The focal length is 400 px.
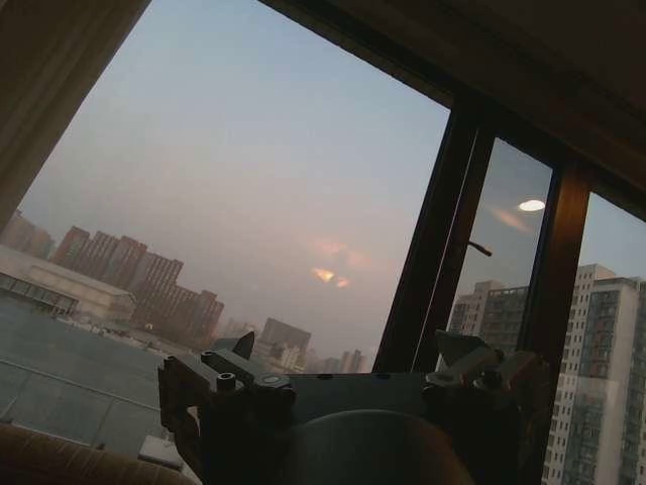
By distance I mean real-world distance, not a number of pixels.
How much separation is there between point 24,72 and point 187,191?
1.241 feet

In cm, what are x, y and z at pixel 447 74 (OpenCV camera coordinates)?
(31.0, -44.1, 100.7)

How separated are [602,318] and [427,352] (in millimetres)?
530

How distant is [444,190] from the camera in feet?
3.29

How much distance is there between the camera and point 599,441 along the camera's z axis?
101.3 cm

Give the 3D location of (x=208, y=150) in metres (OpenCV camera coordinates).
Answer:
(-0.257, -0.217, 0.881)

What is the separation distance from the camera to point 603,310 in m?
1.07

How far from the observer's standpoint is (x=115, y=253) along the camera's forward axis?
2.638 ft

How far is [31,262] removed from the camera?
767 mm

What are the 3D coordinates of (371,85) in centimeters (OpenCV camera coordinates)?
(11.9, -41.3, 100.9)

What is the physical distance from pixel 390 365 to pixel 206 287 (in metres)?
0.44

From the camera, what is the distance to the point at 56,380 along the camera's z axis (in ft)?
2.46

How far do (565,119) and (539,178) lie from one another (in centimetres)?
15.6

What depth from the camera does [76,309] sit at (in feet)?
2.54

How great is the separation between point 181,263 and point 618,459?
3.866ft

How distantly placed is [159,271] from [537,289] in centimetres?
89.1

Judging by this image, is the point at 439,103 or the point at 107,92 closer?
the point at 107,92

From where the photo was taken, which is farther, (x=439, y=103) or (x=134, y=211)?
(x=439, y=103)

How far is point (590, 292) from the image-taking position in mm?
1070

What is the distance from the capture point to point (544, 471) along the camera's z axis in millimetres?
966
